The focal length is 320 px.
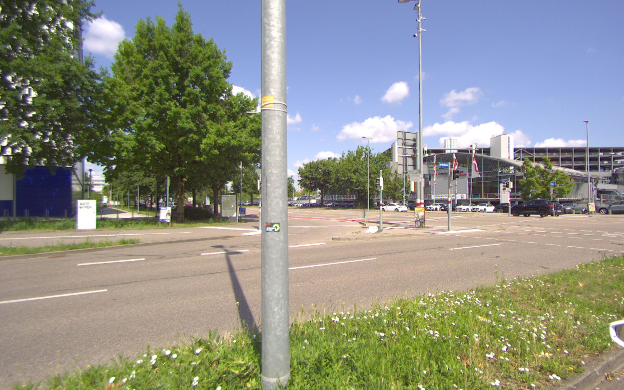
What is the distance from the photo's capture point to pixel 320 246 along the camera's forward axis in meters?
10.4

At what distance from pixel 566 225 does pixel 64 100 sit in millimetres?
28874

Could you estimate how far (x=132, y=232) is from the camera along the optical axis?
47.9 feet

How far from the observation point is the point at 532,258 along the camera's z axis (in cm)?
806

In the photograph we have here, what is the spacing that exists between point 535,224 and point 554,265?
1425cm

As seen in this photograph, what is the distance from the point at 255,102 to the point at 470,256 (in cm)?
783

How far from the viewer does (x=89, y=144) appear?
71.8 ft

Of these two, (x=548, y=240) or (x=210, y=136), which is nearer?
(x=548, y=240)

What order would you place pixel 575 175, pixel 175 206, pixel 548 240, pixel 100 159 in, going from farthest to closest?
pixel 575 175, pixel 175 206, pixel 100 159, pixel 548 240

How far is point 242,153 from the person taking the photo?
80.7ft

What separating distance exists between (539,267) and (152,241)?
1244cm

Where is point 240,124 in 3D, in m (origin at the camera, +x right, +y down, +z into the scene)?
(-5.94, -5.67, 25.88)

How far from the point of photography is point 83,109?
19.3m

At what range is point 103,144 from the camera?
832 inches

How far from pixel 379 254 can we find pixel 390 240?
3.20m

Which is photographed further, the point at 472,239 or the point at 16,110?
the point at 16,110

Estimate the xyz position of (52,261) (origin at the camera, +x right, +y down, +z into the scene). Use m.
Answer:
(-6.67, 1.57, 8.15)

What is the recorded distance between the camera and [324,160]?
71.7 m

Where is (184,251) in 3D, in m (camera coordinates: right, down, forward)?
(-3.89, 1.57, 9.60)

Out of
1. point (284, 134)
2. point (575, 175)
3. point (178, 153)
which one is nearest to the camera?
point (284, 134)

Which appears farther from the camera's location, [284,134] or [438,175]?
[438,175]

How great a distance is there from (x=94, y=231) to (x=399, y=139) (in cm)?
1827

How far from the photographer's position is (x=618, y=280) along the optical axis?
5.11 metres
